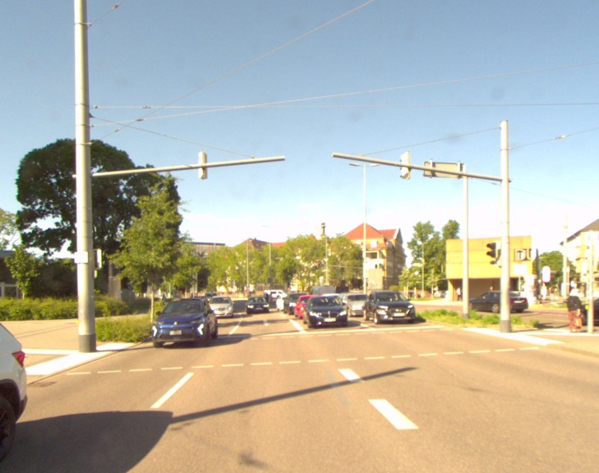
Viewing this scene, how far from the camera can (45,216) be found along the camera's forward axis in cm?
5640

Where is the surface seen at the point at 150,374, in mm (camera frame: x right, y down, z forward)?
(-3498, 3196, 9885)

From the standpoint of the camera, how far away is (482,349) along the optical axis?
1247 centimetres

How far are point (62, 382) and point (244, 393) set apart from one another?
441 centimetres

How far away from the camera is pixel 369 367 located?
33.3 feet

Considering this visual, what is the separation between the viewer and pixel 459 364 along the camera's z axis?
33.4 feet

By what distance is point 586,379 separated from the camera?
8.36 metres

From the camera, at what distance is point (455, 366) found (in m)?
9.97

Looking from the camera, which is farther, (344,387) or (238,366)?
(238,366)

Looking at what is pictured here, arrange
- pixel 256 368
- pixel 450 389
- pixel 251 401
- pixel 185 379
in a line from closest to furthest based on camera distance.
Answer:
pixel 251 401
pixel 450 389
pixel 185 379
pixel 256 368

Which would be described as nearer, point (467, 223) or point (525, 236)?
point (467, 223)

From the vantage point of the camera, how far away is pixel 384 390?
7645 mm

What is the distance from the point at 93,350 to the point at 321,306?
1253 centimetres

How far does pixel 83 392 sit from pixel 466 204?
19.5m

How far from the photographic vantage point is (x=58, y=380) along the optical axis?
9532mm

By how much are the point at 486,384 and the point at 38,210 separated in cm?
6006

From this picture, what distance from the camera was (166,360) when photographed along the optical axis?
1193cm

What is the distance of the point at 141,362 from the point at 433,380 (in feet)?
25.5

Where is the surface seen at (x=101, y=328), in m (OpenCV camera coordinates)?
(-7.39, 3.40, 15.95)

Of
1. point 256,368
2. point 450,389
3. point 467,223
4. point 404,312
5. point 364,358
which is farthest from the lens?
point 467,223

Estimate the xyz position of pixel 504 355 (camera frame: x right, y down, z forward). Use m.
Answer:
(5.08, 3.03, 11.29)

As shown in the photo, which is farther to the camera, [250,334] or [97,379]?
[250,334]

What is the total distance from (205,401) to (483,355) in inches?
296
